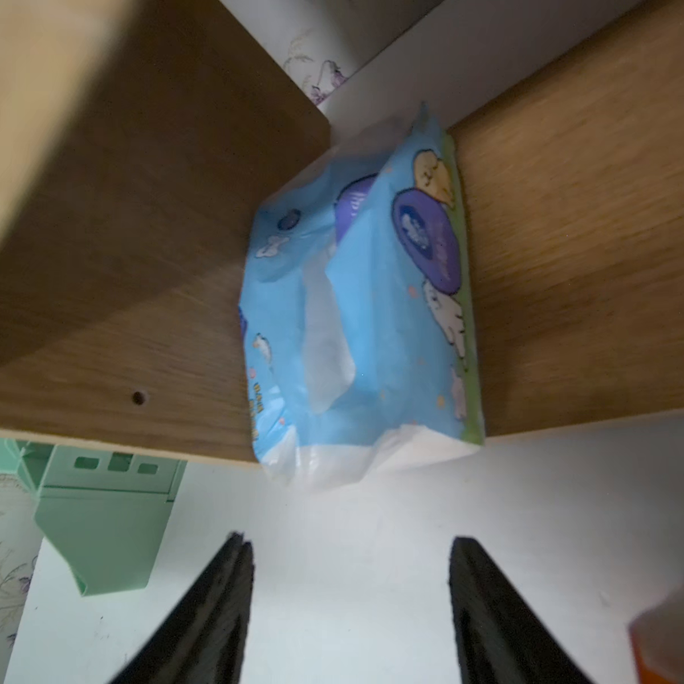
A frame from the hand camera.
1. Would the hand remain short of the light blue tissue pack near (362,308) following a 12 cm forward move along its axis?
nope
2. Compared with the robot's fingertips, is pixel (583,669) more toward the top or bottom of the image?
bottom
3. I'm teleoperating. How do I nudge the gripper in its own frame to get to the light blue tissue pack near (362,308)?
0.6 cm right / 4.1 cm up / 5.3 cm forward
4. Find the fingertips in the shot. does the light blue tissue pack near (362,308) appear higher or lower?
higher
